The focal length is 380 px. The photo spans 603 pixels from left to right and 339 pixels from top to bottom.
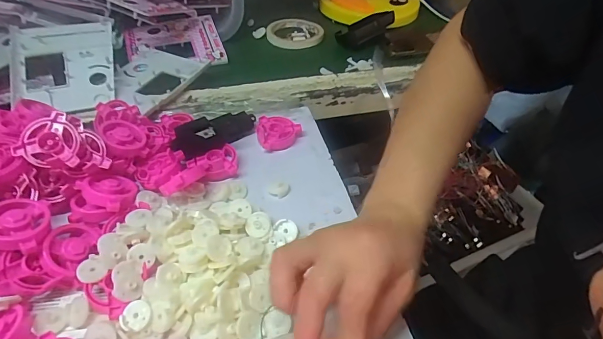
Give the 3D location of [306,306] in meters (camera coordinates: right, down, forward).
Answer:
(0.003, 0.088, 0.244)

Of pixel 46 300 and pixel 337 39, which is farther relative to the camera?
pixel 337 39

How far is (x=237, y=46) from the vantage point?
2.126ft

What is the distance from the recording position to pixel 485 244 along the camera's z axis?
27.16 inches

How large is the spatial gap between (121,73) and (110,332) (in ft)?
1.223

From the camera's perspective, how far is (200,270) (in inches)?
12.59

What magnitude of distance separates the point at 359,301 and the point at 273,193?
7.39 inches

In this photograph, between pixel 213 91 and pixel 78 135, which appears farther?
pixel 213 91

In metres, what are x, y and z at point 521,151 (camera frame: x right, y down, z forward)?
(0.612, -0.049, 1.054)

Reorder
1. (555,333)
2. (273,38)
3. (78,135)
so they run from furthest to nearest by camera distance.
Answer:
1. (273,38)
2. (78,135)
3. (555,333)

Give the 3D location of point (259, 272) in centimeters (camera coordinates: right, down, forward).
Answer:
(-3.7, 9.1, 33.6)

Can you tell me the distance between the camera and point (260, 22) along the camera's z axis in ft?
2.226

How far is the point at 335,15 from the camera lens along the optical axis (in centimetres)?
72.8

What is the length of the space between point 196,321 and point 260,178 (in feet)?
0.555

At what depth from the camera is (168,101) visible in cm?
49.1

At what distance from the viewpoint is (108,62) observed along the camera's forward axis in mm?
505

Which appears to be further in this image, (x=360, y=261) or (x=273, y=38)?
(x=273, y=38)

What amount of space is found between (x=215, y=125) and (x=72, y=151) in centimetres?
14.9

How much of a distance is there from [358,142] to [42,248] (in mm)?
645

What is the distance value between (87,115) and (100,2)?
0.194 m

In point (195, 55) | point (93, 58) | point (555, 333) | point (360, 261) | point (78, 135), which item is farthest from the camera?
point (195, 55)

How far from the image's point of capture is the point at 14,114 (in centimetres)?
40.4

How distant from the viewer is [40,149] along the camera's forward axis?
1.157 feet
